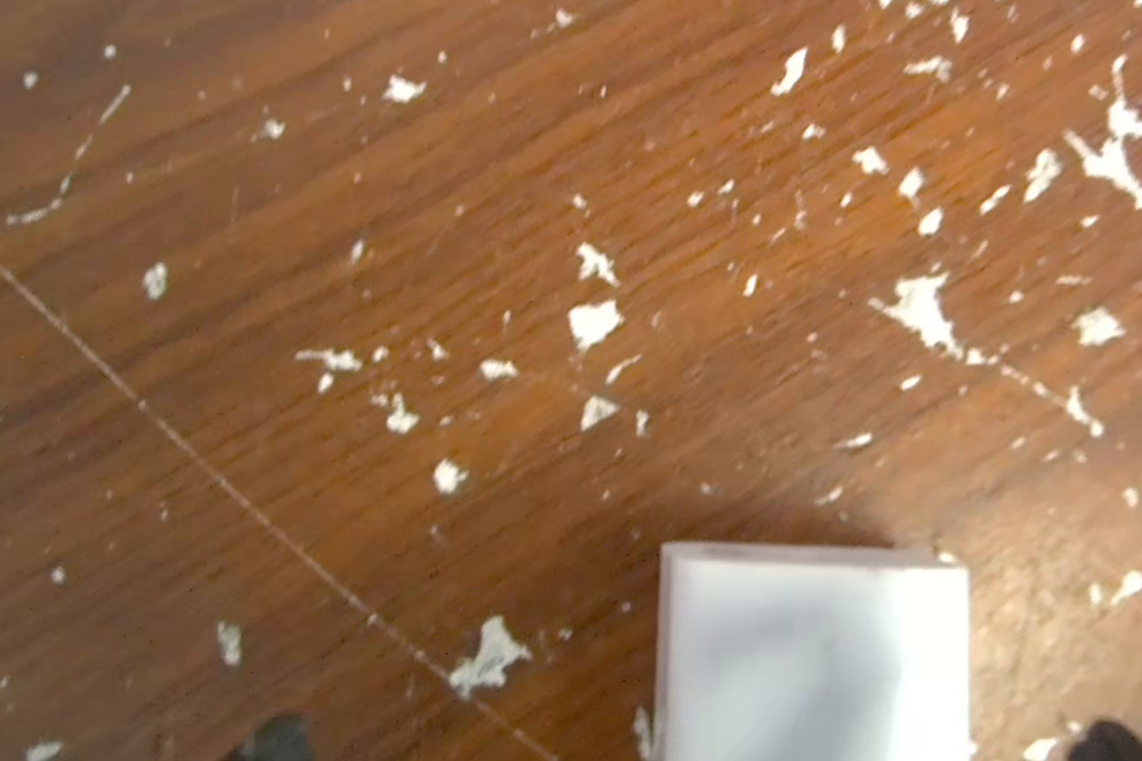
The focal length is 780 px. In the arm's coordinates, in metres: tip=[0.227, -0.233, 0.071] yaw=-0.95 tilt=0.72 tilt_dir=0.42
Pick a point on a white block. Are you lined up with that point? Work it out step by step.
White block: pixel (816, 745)
Going straight down, the gripper lands at: (656, 688)
Gap right in the image ~ 0.023 m
Gap up in the image ~ -0.007 m
Image right, in the arm's axes = (cos(yaw), sin(yaw)) = (cos(-0.95), sin(-0.95)) = (0.582, -0.813)
Image up, in the arm's axes = (-sin(yaw), cos(yaw)) = (0.813, 0.582)
Move = gap right * image right + gap up * image up = 0.023 * (0.582, -0.813) + (-0.007) * (0.813, 0.582) = (0.008, -0.023) m
Target = tip + move = (0.227, -0.233) + (0.008, -0.023) = (0.235, -0.256) m
Length of the move = sqrt(0.008**2 + (-0.023)**2) = 0.024 m
Lined up (within 0.02 m)? 0.024 >= 0.02, so no
